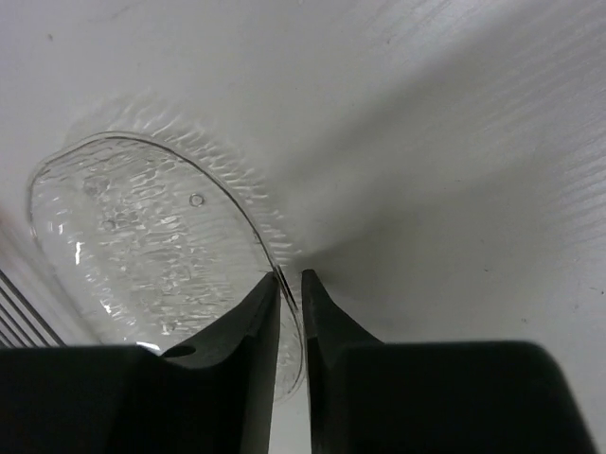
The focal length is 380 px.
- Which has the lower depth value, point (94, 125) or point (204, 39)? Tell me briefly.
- Should be point (204, 39).
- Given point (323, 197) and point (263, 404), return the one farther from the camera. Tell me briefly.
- Point (323, 197) is more distant.
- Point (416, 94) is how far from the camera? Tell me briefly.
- That's 3.9 in.
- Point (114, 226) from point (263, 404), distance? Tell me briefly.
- Roughly 5.5 in.
